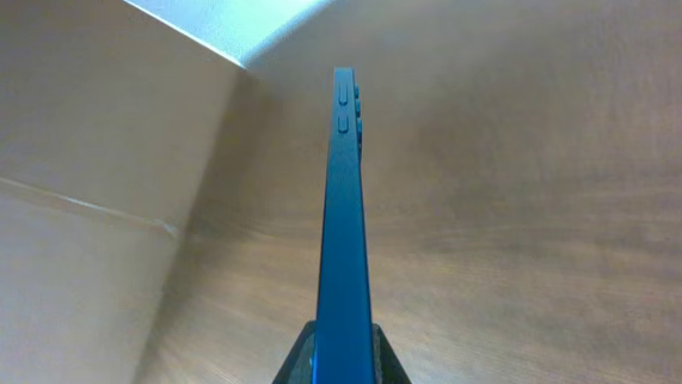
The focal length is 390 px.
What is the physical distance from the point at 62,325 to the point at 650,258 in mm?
840

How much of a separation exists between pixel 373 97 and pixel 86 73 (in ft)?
2.00

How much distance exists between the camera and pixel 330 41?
59.0 centimetres

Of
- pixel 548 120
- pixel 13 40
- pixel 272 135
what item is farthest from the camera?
pixel 13 40

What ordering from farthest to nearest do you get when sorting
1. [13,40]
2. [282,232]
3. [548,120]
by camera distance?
[13,40] → [282,232] → [548,120]

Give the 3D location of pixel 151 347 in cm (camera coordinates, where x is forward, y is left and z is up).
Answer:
(73.5, 36.1, -29.5)

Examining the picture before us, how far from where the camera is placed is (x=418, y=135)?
1.176 ft

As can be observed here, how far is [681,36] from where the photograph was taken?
0.703 feet

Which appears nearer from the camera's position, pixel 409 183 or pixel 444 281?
pixel 444 281

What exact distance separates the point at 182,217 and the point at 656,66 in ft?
2.62

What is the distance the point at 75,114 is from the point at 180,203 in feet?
0.81

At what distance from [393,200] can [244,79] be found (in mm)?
643

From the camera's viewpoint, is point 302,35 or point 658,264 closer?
point 658,264

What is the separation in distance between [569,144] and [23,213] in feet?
2.67

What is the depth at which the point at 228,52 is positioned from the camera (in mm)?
892

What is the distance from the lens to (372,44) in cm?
48.5

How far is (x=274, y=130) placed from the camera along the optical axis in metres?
0.63

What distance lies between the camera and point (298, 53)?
67.6 centimetres

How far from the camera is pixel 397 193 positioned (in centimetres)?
35.4

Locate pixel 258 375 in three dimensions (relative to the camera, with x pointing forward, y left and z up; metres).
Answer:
(0.424, 0.091, -0.202)

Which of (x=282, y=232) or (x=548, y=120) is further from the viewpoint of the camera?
(x=282, y=232)

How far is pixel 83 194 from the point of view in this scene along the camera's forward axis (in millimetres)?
723

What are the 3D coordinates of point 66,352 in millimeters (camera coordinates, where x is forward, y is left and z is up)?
(684, 484, -282)
